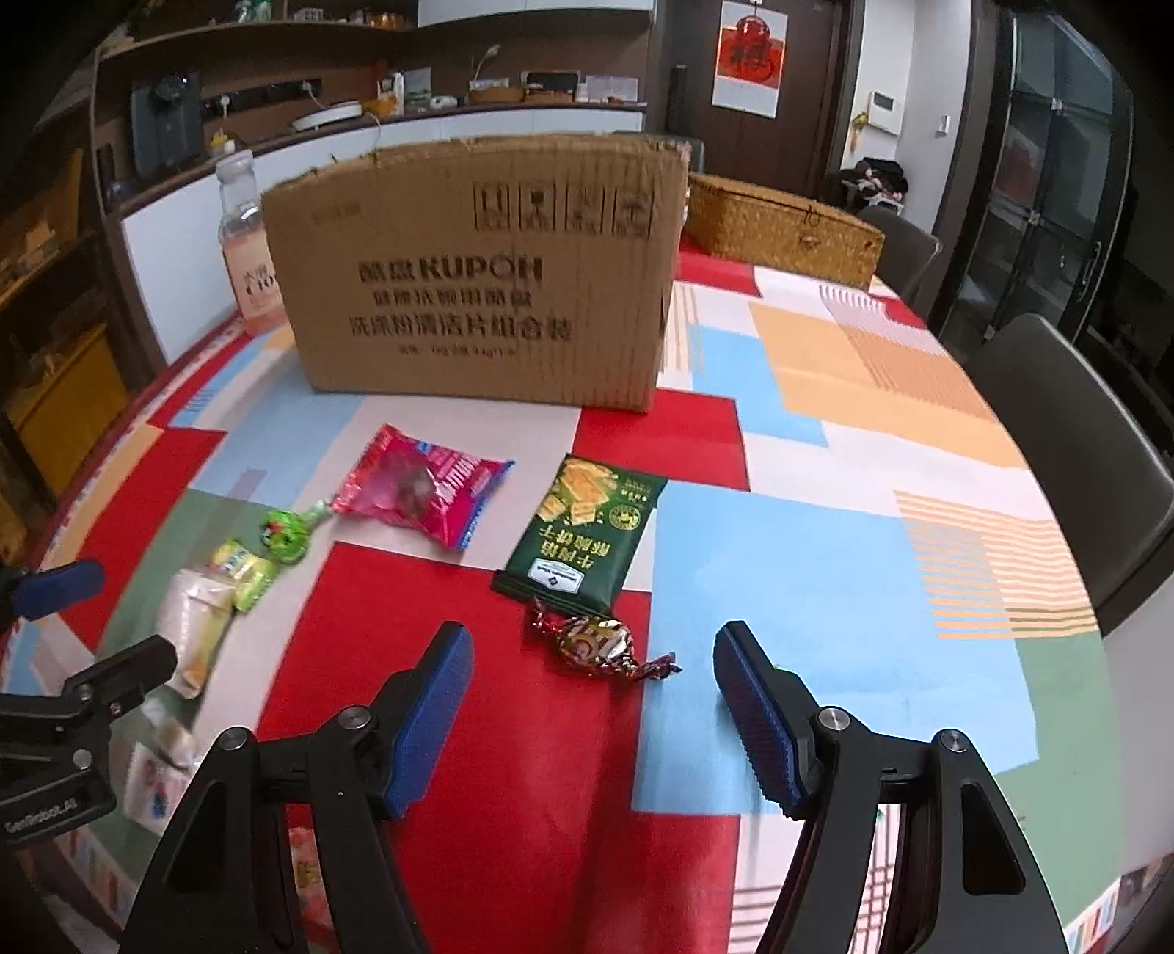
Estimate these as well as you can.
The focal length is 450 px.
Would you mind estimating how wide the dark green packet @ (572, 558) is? Approximately 46 millimeters.
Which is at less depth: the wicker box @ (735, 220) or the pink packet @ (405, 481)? The pink packet.
